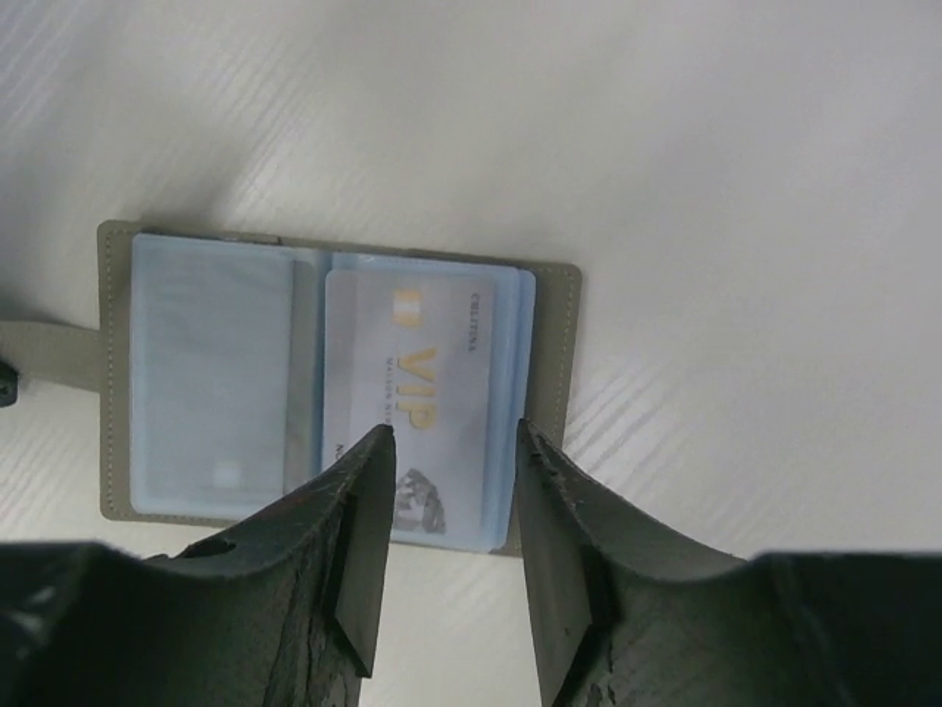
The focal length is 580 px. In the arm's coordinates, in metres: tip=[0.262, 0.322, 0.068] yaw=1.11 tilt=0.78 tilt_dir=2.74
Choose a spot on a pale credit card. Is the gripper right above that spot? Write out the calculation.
Pale credit card: at (420, 383)
Going straight down, the gripper lands at: (464, 410)
Offset right in the image: about -0.015 m
Offset up in the image: about 0.007 m
Image right, in the arm's axes = (cos(yaw), sin(yaw)) = (cos(1.11), sin(1.11)) = (0.445, 0.896)
Image up, in the arm's axes = (-sin(yaw), cos(yaw)) = (-0.896, 0.445)
Move = offset right * image right + offset up * image up = -0.015 * (0.445, 0.896) + 0.007 * (-0.896, 0.445) = (-0.013, -0.010) m
Target = tip + move = (0.262, 0.322) + (-0.013, -0.010) = (0.249, 0.312) m
Length of the move = sqrt((-0.013)^2 + (-0.010)^2) = 0.016 m
Lined up (within 0.02 m)? 0.016 < 0.02, so yes
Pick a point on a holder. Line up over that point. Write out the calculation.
Holder: at (558, 339)
Going straight down, the gripper lands at: (464, 410)
Offset right in the image: about 0.030 m
Offset up in the image: about 0.022 m
Image right, in the arm's axes = (cos(yaw), sin(yaw)) = (cos(1.11), sin(1.11)) = (0.445, 0.896)
Image up, in the arm's axes = (-sin(yaw), cos(yaw)) = (-0.896, 0.445)
Move = offset right * image right + offset up * image up = 0.030 * (0.445, 0.896) + 0.022 * (-0.896, 0.445) = (-0.006, 0.037) m
Target = tip + move = (0.262, 0.322) + (-0.006, 0.037) = (0.256, 0.359) m
Length of the move = sqrt((-0.006)^2 + 0.037^2) = 0.037 m
Lined up already (within 0.02 m)? 0.037 >= 0.02, so no
